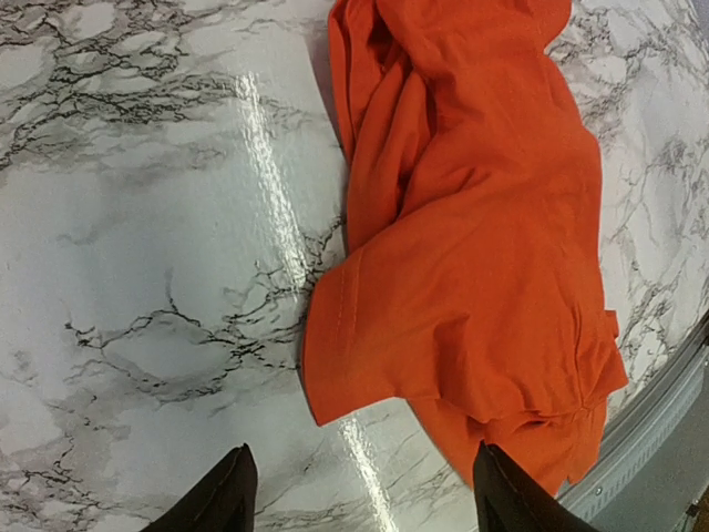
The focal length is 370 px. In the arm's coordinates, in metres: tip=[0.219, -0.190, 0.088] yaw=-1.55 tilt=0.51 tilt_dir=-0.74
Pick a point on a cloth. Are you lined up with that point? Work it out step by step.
Cloth: at (461, 307)
Going straight down, the gripper lands at: (307, 383)
Offset right in the picture ≈ 0.067 m
Offset up in the picture ≈ 0.033 m
Picture right, in the arm's axes = (cos(yaw), sin(yaw)) = (cos(-1.55), sin(-1.55)) = (0.021, -1.000)
Picture up, in the arm's axes = (-sin(yaw), cos(yaw)) = (1.000, 0.021)
Move = offset right × picture right + offset up × picture up = 0.067 × (0.021, -1.000) + 0.033 × (1.000, 0.021) = (0.034, -0.066) m
Target = tip + move = (0.219, -0.190) + (0.034, -0.066) = (0.253, -0.256) m
Length of the move = √(0.034² + (-0.066)²) = 0.074 m
Lined up (within 0.02 m)? 0.074 ≥ 0.02, so no
